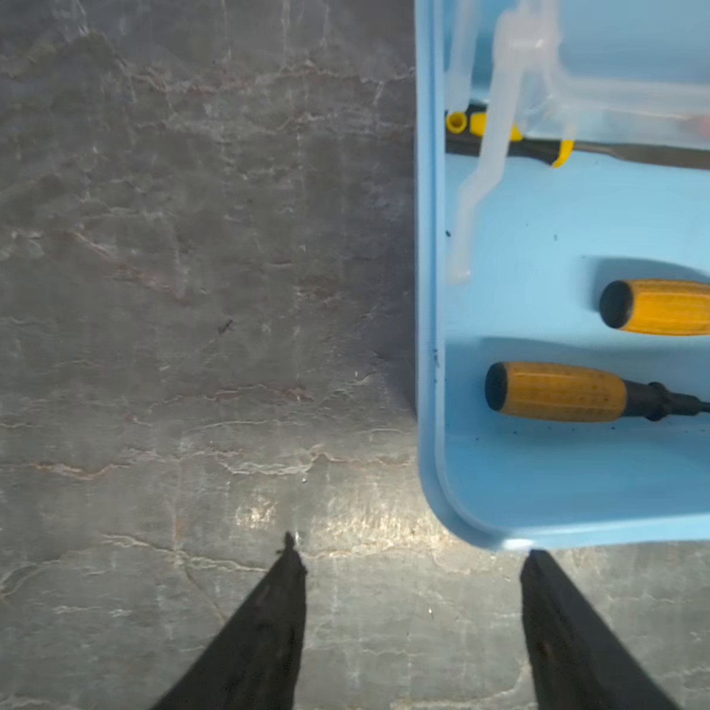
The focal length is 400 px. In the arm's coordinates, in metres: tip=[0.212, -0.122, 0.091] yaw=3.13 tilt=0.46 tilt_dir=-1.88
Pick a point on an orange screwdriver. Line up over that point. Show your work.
Orange screwdriver: pixel (537, 390)
Spot straight below the gripper: (377, 469)
Offset right in the picture ~ 0.063 m
Offset up in the picture ~ 0.033 m
Picture right, in the arm's axes = (cos(yaw), sin(yaw)) = (cos(3.13), sin(3.13)) = (-1.000, 0.012)
Picture up, in the arm's axes = (-sin(yaw), cos(yaw)) = (-0.012, -1.000)
Move = offset right * picture right + offset up * picture up = 0.063 * (-1.000, 0.012) + 0.033 * (-0.012, -1.000) = (-0.063, -0.032) m
Target = tip + move = (0.212, -0.122) + (-0.063, -0.032) = (0.149, -0.154) m
Distance to move = sqrt((-0.063)**2 + (-0.032)**2) = 0.071 m
Lined up already (within 0.02 m)? 0.071 >= 0.02, so no
